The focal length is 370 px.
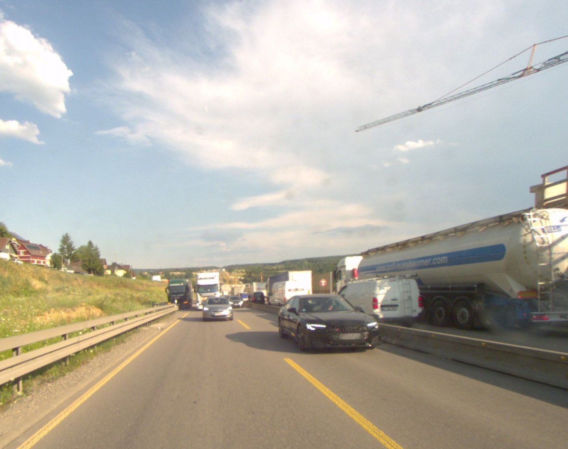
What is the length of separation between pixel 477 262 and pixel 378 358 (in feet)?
20.6

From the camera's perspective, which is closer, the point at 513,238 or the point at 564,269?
the point at 564,269

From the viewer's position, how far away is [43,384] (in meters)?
5.83

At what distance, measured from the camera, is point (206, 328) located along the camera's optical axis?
16.8 metres

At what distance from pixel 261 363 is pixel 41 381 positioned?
15.5 ft

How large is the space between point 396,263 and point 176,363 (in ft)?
43.4

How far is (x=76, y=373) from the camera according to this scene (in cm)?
680

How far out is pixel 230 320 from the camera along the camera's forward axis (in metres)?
21.8

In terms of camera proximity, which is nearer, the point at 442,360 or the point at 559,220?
the point at 442,360

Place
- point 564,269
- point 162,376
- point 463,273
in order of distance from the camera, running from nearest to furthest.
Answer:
point 162,376, point 564,269, point 463,273

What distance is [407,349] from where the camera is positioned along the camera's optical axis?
984 cm

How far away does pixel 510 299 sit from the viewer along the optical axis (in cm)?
1307

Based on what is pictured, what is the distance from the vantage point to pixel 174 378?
6.68m

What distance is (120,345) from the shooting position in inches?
426

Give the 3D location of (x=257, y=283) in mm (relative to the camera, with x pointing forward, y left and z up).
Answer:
(71809, 5360, -11471)

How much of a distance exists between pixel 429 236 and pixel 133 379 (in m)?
13.6

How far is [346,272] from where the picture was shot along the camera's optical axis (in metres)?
25.3

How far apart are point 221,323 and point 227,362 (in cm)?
1195

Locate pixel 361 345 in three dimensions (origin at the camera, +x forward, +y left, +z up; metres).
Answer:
(9.71, -1.91, -3.09)

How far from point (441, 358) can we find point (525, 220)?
5.96m

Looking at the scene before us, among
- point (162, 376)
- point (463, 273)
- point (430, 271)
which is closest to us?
point (162, 376)

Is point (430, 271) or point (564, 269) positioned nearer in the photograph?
point (564, 269)

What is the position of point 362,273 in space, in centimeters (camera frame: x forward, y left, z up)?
(2272, -425, -293)
